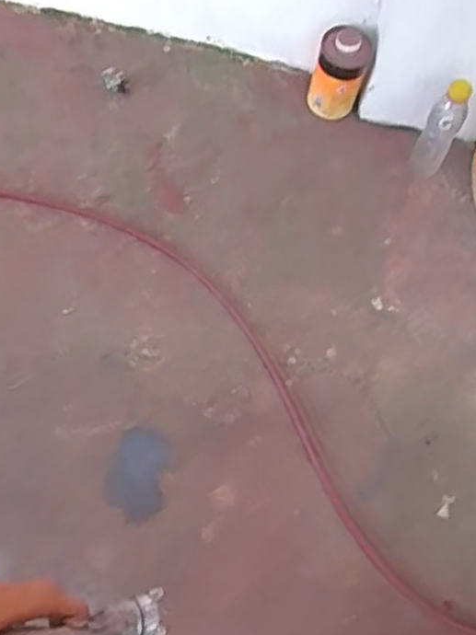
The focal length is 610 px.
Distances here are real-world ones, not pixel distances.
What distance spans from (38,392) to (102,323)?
0.17 m

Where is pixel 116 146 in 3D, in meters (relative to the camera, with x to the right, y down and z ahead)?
(-0.253, -0.352, 1.301)

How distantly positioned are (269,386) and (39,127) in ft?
2.43

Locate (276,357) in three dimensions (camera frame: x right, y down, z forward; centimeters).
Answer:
(7.2, 7.6, 112.6)

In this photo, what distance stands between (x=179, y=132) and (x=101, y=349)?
0.51 metres

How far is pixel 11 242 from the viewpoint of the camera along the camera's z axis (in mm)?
1193

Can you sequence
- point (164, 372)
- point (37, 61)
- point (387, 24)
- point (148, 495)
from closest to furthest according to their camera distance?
point (148, 495) → point (164, 372) → point (387, 24) → point (37, 61)

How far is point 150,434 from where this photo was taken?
1043 mm

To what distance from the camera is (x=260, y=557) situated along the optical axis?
0.96 meters

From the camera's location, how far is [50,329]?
111.7cm

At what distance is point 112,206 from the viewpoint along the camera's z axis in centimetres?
124.5

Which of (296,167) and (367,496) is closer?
(367,496)

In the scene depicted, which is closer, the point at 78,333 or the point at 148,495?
the point at 148,495

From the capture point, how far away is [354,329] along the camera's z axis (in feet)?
3.84

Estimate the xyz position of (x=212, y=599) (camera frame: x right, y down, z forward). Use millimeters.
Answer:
(-41, 451, 929)

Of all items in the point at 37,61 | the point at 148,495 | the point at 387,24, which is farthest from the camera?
the point at 37,61

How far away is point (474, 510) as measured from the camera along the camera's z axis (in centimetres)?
103.5

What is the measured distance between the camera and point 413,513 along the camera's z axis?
102.6 centimetres

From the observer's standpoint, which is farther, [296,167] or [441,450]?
[296,167]

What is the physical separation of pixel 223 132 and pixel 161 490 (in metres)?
0.77

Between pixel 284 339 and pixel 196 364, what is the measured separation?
0.17 meters

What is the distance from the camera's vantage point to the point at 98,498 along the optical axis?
988mm

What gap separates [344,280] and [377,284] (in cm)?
6.6
